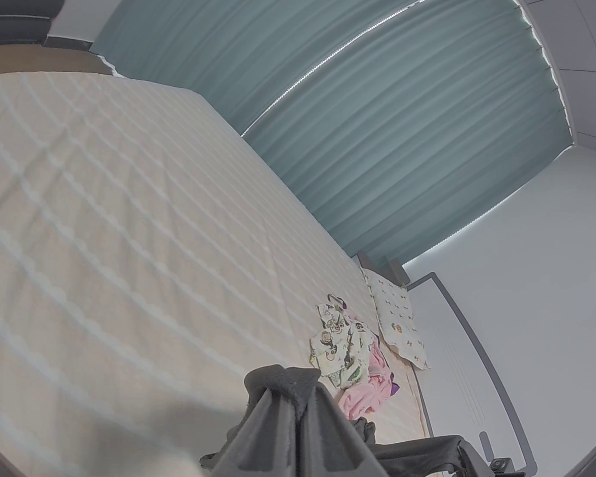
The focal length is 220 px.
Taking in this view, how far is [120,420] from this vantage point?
0.153 m

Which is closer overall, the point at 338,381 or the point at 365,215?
the point at 338,381

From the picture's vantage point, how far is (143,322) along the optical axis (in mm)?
256

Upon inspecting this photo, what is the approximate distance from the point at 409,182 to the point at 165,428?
189.0 centimetres

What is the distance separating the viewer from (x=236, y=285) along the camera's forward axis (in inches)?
18.35

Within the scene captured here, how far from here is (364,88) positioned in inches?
53.63

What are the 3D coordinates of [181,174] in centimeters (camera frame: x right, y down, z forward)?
(-30.1, -17.3, 54.7)

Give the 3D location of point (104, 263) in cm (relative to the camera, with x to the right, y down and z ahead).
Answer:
(-27.4, 2.7, 25.6)

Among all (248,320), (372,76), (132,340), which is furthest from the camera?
(372,76)

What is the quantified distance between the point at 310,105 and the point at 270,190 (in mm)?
808

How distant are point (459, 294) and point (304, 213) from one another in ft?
3.903

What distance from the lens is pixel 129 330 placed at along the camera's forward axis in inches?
9.20

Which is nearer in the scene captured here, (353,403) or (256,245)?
(353,403)

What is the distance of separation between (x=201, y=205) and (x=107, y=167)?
0.236 metres

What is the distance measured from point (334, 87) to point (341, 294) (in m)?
1.330

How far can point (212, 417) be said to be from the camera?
0.240 m

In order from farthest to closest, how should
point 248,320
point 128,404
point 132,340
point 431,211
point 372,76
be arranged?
point 431,211 → point 372,76 → point 248,320 → point 132,340 → point 128,404

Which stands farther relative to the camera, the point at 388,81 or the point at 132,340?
the point at 388,81

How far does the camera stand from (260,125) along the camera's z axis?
1.519 meters

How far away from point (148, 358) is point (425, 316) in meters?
1.601

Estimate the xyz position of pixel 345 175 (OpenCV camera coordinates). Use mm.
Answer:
(351, -470, 1653)

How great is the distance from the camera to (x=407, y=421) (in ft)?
2.306

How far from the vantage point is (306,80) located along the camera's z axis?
1.366m
